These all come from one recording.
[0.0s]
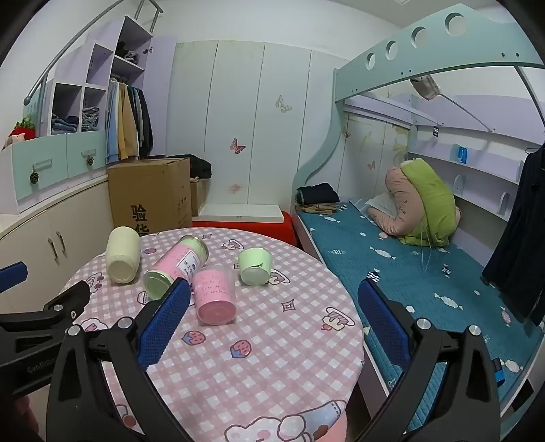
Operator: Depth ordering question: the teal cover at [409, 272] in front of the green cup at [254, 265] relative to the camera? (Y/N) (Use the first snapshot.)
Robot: N
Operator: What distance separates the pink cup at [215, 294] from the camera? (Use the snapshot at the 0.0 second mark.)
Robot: Roughly 10.2 in.
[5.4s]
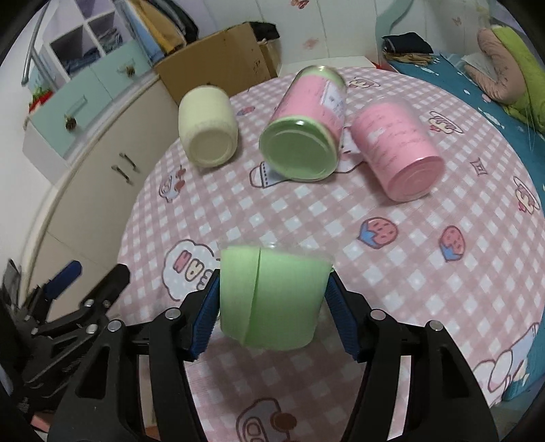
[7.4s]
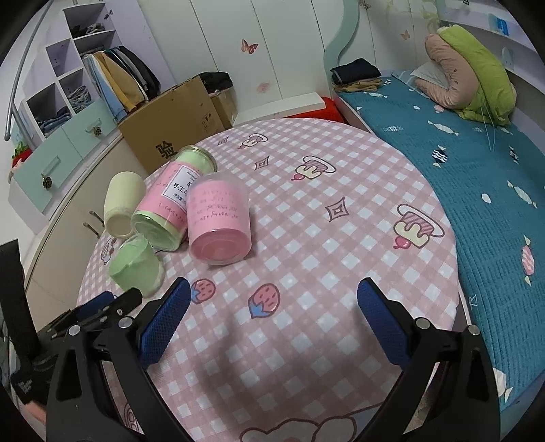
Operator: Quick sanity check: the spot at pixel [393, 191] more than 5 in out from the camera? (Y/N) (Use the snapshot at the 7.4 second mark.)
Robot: Y
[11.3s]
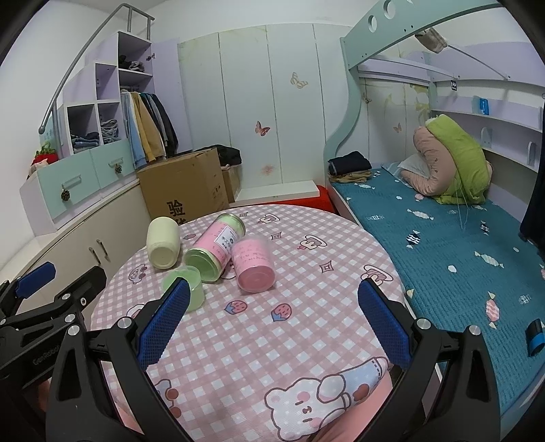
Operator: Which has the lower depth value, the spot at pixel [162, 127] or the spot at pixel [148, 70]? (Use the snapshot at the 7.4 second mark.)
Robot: The spot at pixel [162, 127], I think.
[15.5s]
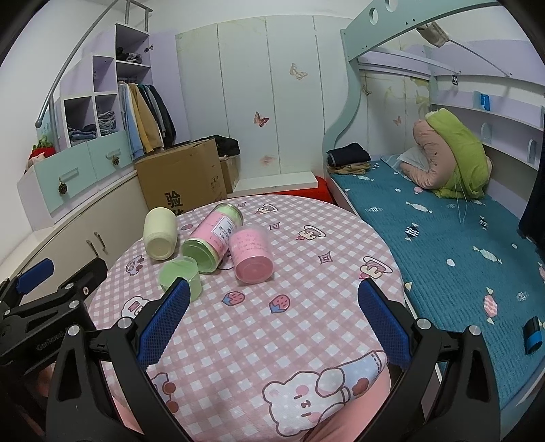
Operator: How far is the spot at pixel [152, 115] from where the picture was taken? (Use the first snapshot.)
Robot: It's 53.0 in away.
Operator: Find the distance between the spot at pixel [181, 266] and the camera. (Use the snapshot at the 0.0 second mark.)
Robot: That's 11.9 in.
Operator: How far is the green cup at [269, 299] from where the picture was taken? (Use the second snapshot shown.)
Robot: I'd say 3.4 in.
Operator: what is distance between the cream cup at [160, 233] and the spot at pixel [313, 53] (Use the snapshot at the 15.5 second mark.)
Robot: Best guess: 68.4 in.
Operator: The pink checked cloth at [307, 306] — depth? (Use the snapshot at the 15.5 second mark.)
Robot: Around 10.0 in.
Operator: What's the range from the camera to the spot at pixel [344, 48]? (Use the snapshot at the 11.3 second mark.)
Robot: It's 47.1 in away.
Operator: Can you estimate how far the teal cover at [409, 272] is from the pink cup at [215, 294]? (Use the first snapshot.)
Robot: About 40.0 in.
